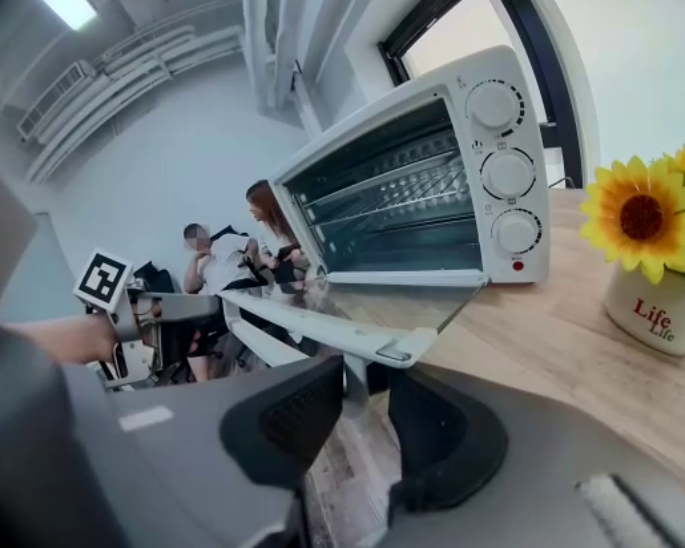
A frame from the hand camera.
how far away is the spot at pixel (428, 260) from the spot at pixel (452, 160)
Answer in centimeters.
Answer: 16.6
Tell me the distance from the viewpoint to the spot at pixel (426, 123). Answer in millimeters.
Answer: 178
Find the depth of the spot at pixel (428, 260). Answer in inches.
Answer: 12.2
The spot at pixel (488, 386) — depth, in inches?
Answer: 2.4
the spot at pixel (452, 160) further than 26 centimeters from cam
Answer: no
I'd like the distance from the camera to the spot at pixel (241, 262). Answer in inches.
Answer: 63.5
